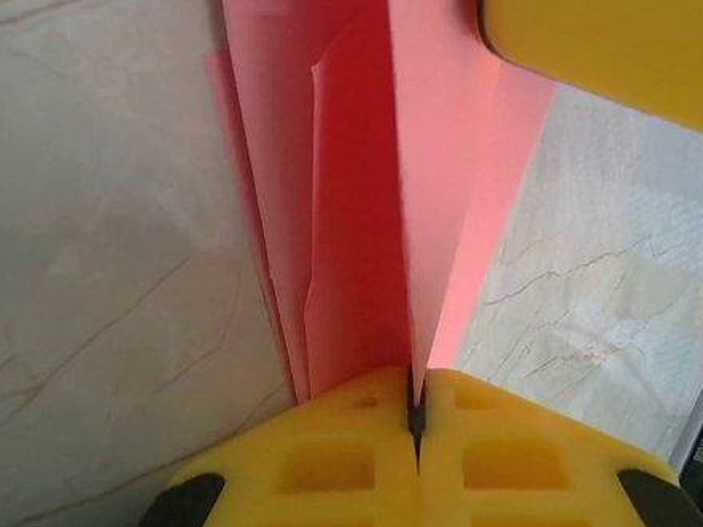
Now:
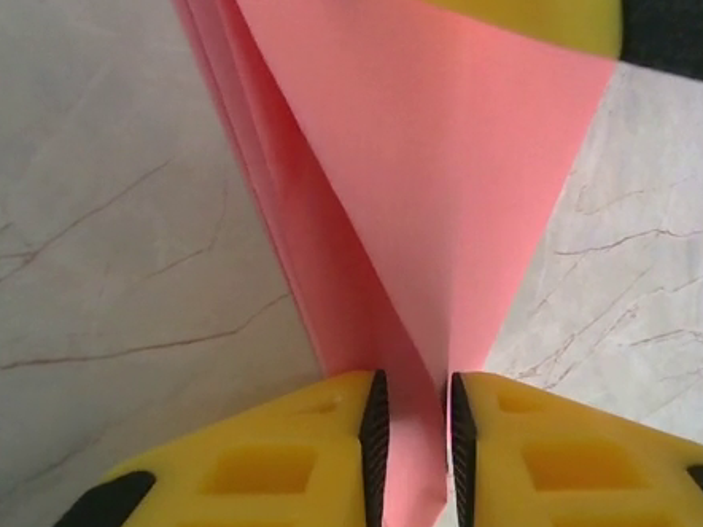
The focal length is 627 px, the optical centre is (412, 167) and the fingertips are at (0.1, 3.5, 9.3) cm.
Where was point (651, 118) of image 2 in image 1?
[552, 175]
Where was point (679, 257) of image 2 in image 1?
[560, 293]
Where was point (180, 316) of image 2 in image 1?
[189, 425]
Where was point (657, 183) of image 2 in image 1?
[551, 232]
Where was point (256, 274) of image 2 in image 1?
[259, 368]
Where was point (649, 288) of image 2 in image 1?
[540, 325]
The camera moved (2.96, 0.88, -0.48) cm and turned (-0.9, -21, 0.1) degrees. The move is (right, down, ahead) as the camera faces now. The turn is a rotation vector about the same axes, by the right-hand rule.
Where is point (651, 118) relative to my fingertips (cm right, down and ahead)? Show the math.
Same point in image 1: (552, 175)
Lens distortion: small
Without the rotation = (552, 175) rotated by (0.9, 21, -0.1) degrees = (828, 165)
Disparity in x = 828 − 651 = 177 px
Pixels from centre = 828 − 412 = 416 px
Depth = (focal length × move right − pixels from centre × move ahead) / disparity = (627 × 2.96 − 416 × (-0.48)) / 177 = (1855.92 − (-199.68)) / 177 = 2055.6 / 177 = 11.6 cm
Right of the camera = (x − centre x) × depth / focal length = (651 − 412) × 11.6 / 627 = 4.4 cm
Down from the camera = (y − centre y) × depth / focal length = (118 − 167) × 11.6 / 627 = -0.9 cm
From the fingertips = (right, down, depth) − fingertips = (4.4, -0.9, 11.6) − (0.1, 3.5, 9.3) = (4.3, -4.4, 2.3) cm
Between the fingers? no
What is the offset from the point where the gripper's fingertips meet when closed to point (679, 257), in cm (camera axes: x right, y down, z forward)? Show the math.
Same point in image 1: (560, 293)
Lens distortion: small
Without the rotation = (560, 293) rotated by (0.9, 21, -0.1) degrees = (839, 304)
Disparity in x = 839 − 679 = 160 px
Pixels from centre = 839 − 412 = 427 px
Depth = (focal length × move right − pixels from centre × move ahead) / disparity = (627 × 2.96 − 427 × (-0.48)) / 160 = (1855.92 − (-204.96)) / 160 = 2060.88 / 160 = 12.9 cm
Right of the camera = (x − centre x) × depth / focal length = (679 − 412) × 12.9 / 627 = 5.5 cm
Down from the camera = (y − centre y) × depth / focal length = (257 − 167) × 12.9 / 627 = 1.9 cm
From the fingertips = (right, down, depth) − fingertips = (5.5, 1.9, 12.9) − (0.1, 3.5, 9.3) = (5.4, -1.6, 3.6) cm
Between the fingers? no
